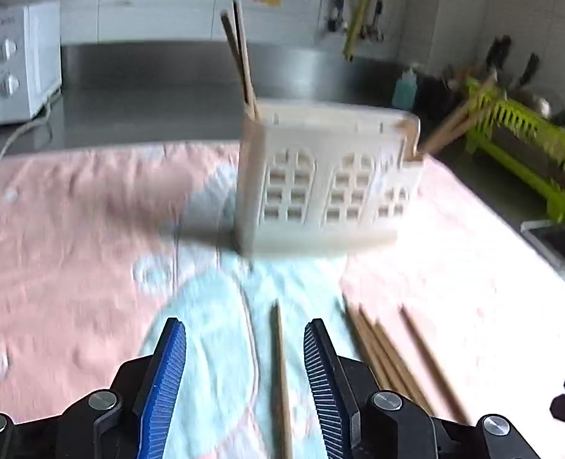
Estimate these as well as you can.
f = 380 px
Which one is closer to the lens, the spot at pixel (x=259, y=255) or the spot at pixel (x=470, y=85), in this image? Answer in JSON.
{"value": "spot at pixel (x=259, y=255)"}
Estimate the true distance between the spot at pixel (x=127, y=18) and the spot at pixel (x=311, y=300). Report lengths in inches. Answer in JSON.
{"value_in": 38}
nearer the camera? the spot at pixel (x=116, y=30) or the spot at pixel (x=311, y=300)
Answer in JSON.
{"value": "spot at pixel (x=311, y=300)"}
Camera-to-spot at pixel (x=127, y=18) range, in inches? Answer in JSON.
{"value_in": 34}
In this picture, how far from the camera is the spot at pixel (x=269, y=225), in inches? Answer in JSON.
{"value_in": 14}
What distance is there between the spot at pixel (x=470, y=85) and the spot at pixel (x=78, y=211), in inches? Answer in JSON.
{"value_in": 36}
